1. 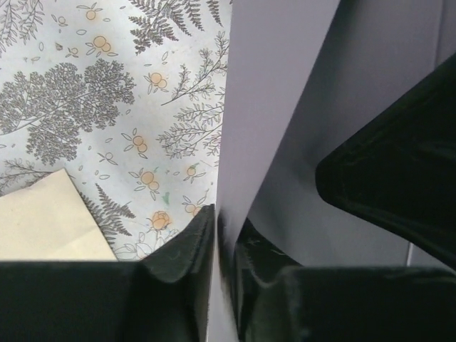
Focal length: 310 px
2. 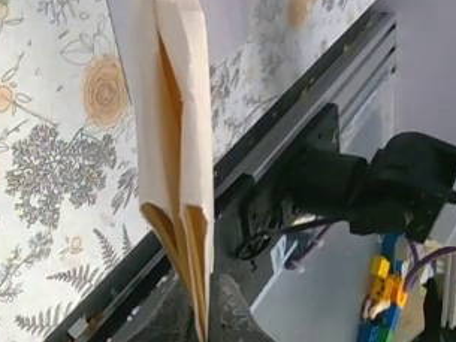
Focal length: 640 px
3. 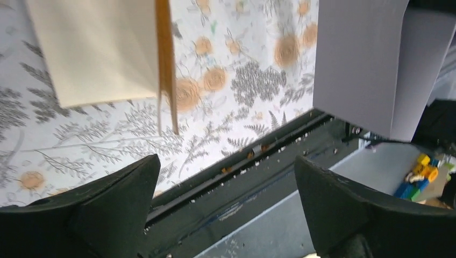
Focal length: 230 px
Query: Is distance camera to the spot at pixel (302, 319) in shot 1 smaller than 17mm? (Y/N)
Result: N
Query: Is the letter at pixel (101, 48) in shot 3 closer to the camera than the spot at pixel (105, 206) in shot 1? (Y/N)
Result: Y
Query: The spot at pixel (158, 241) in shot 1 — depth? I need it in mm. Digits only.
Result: 306
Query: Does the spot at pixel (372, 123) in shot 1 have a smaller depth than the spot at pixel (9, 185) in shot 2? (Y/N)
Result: Y
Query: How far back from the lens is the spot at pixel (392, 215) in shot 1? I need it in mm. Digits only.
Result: 77
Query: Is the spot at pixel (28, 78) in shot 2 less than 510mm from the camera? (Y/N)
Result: Y
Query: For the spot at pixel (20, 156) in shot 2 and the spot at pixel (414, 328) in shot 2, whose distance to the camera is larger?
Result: spot at pixel (414, 328) in shot 2
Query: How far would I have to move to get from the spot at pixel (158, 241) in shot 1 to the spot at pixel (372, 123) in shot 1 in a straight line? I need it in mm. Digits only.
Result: 269
